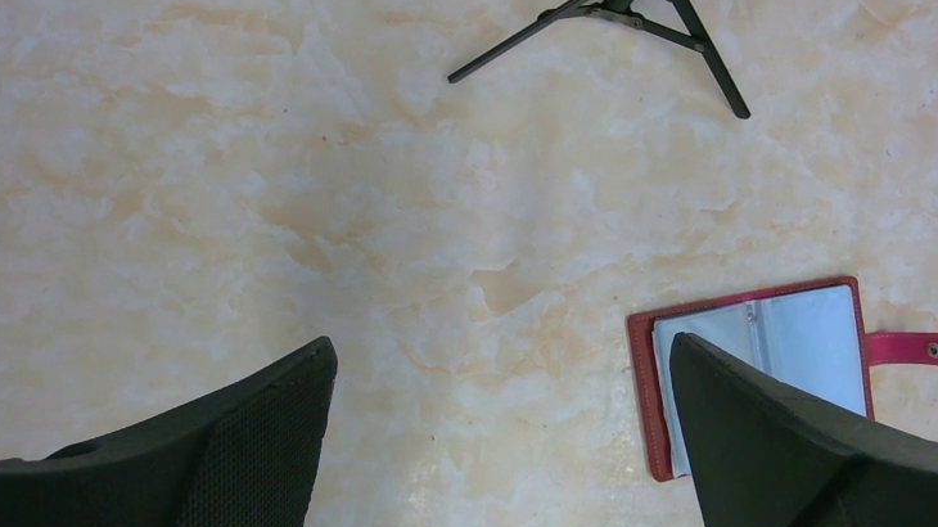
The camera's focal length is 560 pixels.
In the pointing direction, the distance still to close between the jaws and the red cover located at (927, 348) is 10.7 centimeters.
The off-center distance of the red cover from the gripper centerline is 26.5 centimeters to the right.
